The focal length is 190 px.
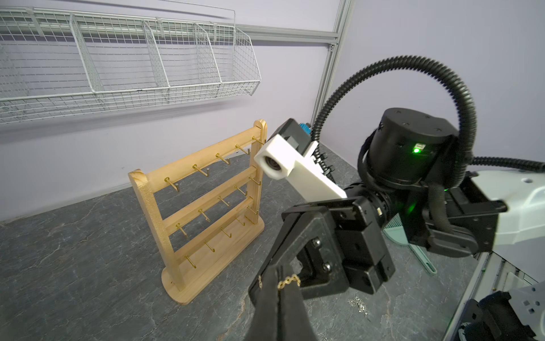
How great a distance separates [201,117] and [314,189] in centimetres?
56.1

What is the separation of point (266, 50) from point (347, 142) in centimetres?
49.6

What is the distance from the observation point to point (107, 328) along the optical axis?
33.5cm

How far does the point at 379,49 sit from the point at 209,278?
0.847m

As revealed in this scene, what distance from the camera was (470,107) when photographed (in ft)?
0.425

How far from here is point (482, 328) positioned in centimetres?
34.7

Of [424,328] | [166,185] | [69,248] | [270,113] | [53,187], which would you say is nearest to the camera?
[166,185]

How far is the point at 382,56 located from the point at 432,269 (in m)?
0.646

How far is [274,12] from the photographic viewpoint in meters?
0.587

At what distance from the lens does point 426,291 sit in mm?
456

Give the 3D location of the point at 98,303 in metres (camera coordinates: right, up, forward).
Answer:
(-0.331, -0.238, 0.359)

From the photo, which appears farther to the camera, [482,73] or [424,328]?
[482,73]

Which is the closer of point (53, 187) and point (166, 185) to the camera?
point (166, 185)

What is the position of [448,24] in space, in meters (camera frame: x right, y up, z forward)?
(0.486, 0.376, 0.534)

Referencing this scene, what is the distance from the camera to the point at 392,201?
19.1 cm

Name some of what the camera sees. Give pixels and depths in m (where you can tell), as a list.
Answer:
- hook [199, 169]: 0.277 m
- jewelry display stand [201, 212]: 0.332 m
- necklace [288, 280]

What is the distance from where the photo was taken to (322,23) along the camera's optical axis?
70.7 centimetres

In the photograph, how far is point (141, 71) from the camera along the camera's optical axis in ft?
1.543
